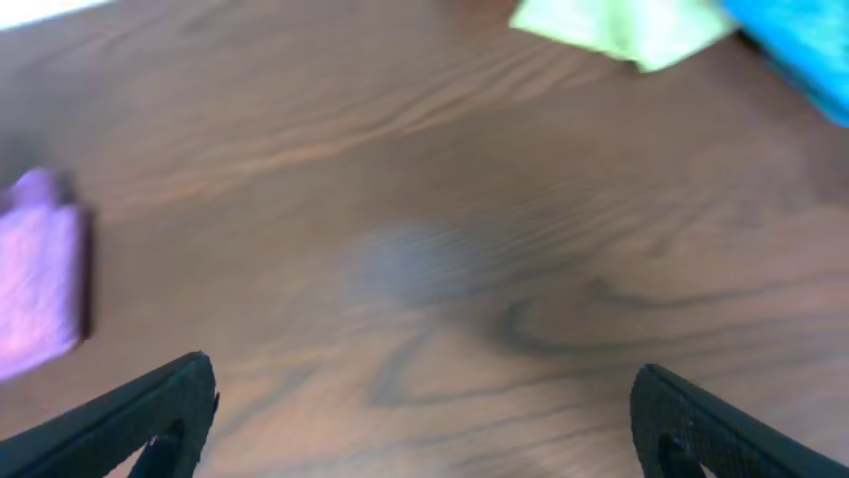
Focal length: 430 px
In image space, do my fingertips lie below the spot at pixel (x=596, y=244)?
yes

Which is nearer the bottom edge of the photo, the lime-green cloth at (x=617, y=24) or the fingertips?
the fingertips

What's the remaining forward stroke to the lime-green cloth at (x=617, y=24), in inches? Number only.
15.2

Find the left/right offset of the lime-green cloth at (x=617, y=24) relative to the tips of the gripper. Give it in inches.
7.3 to the right

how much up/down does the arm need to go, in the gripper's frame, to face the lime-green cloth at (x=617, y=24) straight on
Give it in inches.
3.4 up

